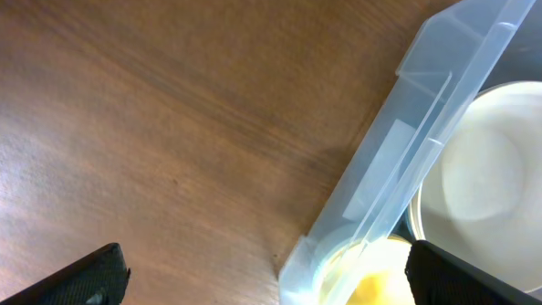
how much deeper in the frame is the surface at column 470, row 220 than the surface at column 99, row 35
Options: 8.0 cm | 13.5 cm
8.0 cm

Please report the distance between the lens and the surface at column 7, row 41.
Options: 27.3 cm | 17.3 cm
27.3 cm

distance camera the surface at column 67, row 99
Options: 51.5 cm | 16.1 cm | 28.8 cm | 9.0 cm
28.8 cm

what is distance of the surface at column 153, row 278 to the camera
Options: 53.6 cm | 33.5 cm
33.5 cm

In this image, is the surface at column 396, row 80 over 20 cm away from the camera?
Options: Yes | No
Yes

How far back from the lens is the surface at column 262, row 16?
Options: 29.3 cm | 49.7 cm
29.3 cm

